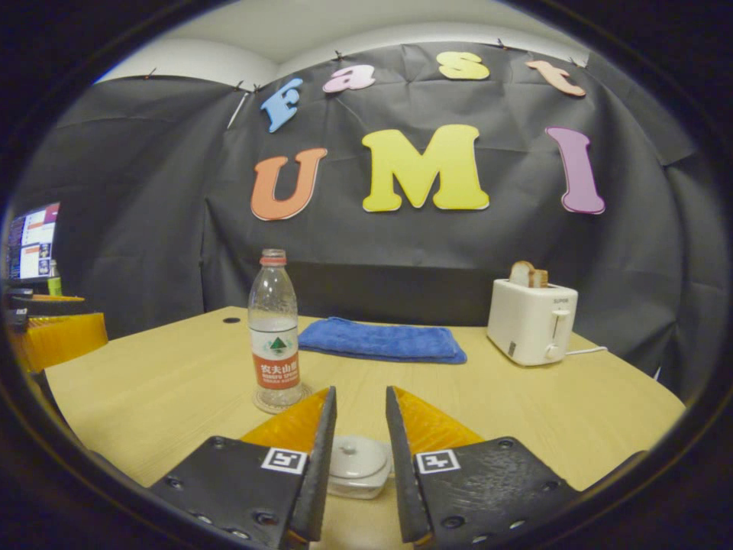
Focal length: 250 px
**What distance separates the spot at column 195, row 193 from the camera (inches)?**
approximately 31.1 in

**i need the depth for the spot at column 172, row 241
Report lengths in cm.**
approximately 75.8 cm

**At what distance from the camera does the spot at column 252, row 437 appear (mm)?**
approximately 79 mm

